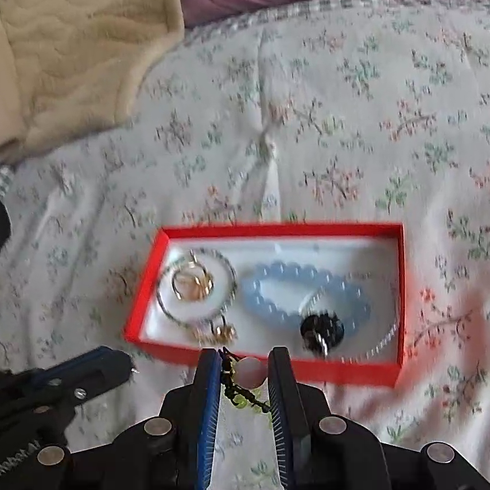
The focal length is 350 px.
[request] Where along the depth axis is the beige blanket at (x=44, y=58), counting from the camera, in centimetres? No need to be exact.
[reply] 53 cm
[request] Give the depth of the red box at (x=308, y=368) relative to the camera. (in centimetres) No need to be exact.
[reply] 20 cm
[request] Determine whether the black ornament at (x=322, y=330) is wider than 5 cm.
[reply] no
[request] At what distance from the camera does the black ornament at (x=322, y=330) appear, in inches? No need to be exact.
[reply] 7 in
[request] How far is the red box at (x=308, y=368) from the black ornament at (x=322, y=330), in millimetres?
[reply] 27 mm
